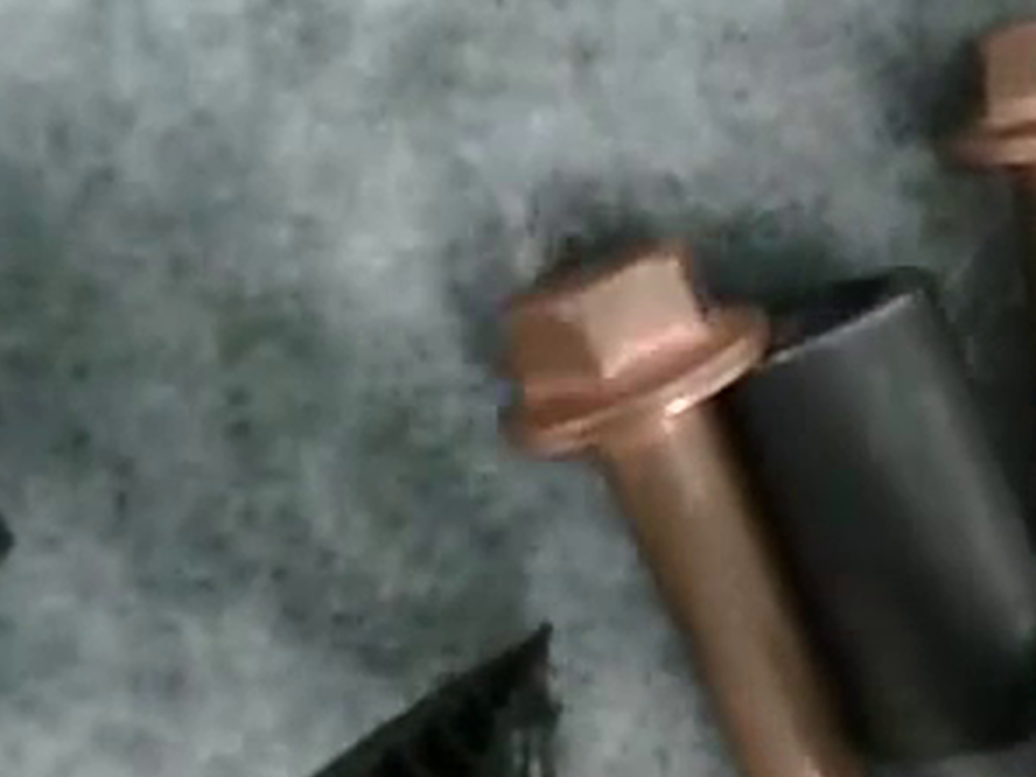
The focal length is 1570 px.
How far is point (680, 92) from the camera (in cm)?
11.9
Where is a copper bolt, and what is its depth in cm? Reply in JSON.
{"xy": [726, 617], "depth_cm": 11.8}
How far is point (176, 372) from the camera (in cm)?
11.6
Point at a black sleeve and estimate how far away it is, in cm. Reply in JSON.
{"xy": [901, 519], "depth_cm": 11.5}
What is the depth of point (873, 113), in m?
0.122
